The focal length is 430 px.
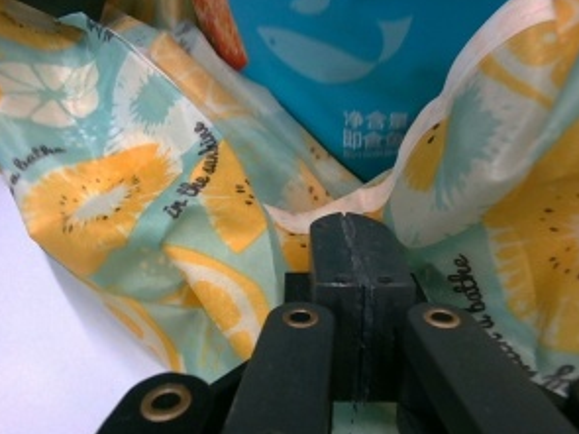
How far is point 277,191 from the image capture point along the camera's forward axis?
0.127 meters

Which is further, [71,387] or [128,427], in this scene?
[71,387]

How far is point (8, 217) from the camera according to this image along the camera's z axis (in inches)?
6.38

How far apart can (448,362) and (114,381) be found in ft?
0.324

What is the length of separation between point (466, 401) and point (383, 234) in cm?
4.8

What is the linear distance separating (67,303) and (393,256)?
0.106 metres

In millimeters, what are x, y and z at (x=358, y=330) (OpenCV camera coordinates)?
(13, 21, 79)

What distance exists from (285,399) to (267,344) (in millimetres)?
12

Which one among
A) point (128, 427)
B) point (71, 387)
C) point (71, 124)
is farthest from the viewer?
point (71, 124)

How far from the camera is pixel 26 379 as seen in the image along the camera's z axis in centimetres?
12.4

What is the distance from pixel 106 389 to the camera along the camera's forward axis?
120mm

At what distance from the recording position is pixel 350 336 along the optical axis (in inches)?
3.13

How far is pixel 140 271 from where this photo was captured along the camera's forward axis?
112mm

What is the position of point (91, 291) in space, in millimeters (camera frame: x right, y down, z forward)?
(-63, 24, 137)

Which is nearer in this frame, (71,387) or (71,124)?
(71,387)

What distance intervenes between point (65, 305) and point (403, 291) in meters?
0.110

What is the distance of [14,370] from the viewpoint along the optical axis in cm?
12.6

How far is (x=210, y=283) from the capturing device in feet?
0.312

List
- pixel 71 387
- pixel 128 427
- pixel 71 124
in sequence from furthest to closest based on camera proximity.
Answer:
pixel 71 124 → pixel 71 387 → pixel 128 427

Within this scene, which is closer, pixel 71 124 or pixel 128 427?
pixel 128 427

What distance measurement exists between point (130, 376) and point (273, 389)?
7.4 cm

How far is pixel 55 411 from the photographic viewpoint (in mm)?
118

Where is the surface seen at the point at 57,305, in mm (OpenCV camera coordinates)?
(-73, 28, 137)
